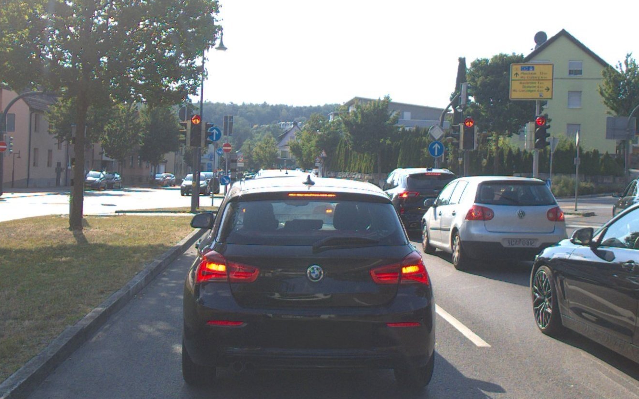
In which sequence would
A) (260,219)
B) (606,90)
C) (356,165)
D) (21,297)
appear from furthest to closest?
1. (356,165)
2. (606,90)
3. (21,297)
4. (260,219)

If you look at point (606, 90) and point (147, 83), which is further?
point (606, 90)

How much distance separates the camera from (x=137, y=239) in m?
15.4

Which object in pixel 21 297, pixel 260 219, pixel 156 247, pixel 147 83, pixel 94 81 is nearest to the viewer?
pixel 260 219

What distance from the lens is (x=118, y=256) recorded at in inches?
486

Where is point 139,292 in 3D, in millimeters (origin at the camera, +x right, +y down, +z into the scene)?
(-2198, 1086, 9449)

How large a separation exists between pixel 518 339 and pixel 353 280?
9.73 feet

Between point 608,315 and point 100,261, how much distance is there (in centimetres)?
718

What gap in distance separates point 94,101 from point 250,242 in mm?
11508

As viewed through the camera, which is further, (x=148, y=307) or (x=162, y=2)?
(x=162, y=2)

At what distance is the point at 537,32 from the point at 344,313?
76105 mm

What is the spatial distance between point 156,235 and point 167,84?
10.3 feet

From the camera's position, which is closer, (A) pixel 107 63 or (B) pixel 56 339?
(B) pixel 56 339

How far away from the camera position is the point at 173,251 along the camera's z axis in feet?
43.6

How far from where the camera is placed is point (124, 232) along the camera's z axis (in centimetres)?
1709

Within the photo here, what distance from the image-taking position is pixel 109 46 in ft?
47.4

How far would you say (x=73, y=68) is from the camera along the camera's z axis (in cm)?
1576

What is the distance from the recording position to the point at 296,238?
5007 millimetres

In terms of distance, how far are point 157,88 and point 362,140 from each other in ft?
152

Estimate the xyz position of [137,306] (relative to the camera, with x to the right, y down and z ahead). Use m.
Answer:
(-2.03, 1.14, 8.64)

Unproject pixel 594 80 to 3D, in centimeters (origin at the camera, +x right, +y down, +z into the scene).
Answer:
(2414, -1005, 6945)

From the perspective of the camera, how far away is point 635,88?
2299 inches

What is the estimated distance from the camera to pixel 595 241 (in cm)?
668
